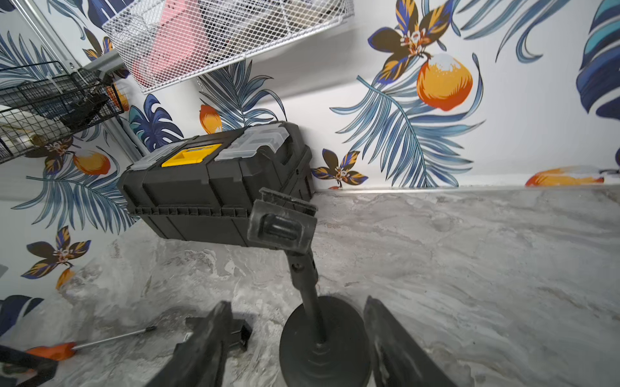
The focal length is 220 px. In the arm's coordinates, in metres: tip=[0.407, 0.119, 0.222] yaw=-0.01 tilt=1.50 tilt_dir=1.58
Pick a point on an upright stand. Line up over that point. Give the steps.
Upright stand: pixel (323, 338)
Spot straight below the gripper: below the image
Error right in the image ≈ -0.024 m
Error up in the image ≈ 0.086 m
Image right, in the arm's axes = (cos(yaw), sin(yaw)) = (cos(-0.01), sin(-0.01)) = (1.000, -0.010)
Image up, in the arm's axes = (-sin(yaw), cos(yaw)) = (0.010, 1.000)
Move = error right × image right + error up × image up = -0.024 × (1.000, -0.010) + 0.086 × (0.010, 1.000) = (-0.023, 0.086) m
New position = tip + move = (0.407, 0.119) + (-0.023, 0.086) = (0.384, 0.205) m
Distance to move = √((-0.023)² + 0.086²) = 0.089 m
Already lined up (within 0.02 m)? 0.089 ≥ 0.02, so no
